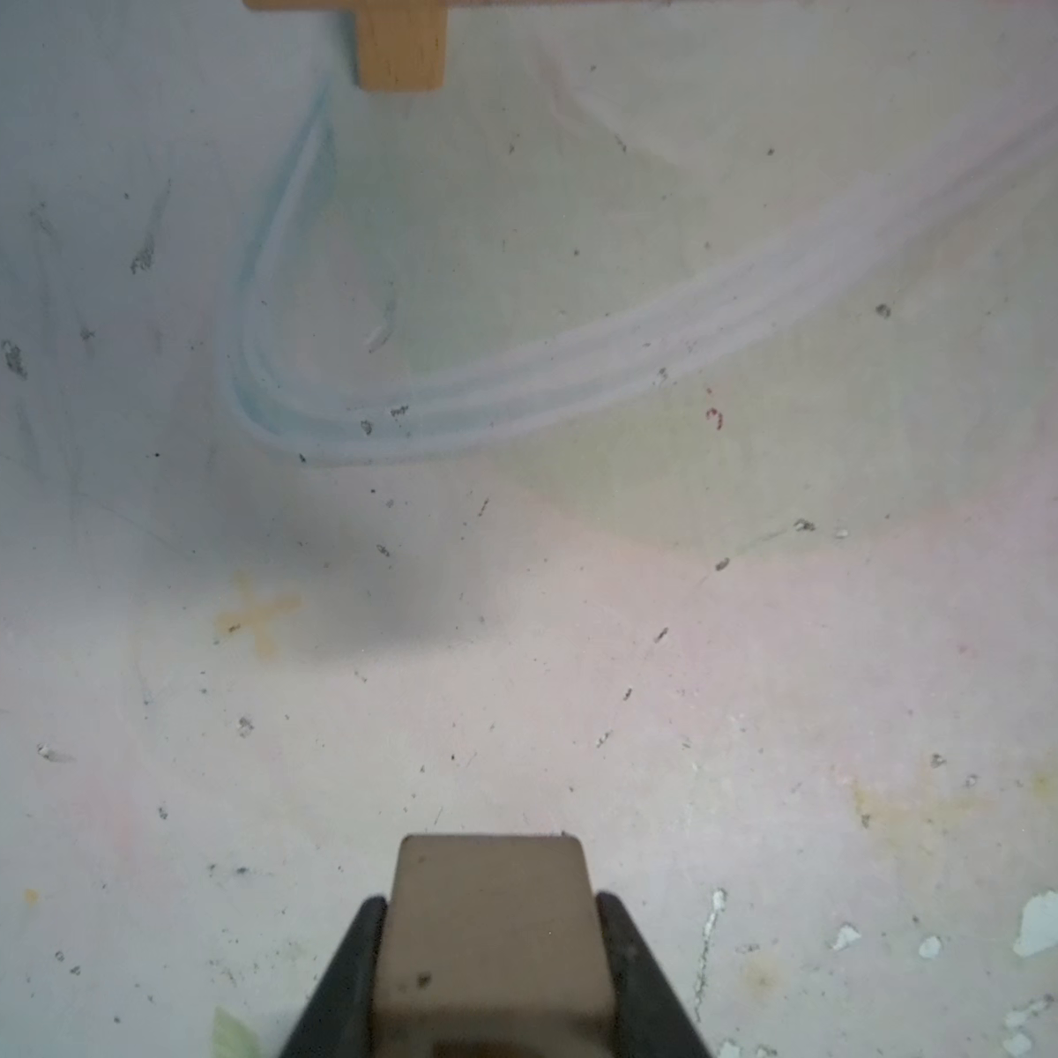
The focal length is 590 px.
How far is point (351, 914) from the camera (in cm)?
17.5
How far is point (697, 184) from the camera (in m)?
0.134
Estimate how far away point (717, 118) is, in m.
0.131
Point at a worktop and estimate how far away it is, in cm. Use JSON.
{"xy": [578, 595], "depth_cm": 15.4}
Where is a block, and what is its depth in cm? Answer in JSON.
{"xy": [492, 945], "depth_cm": 7.8}
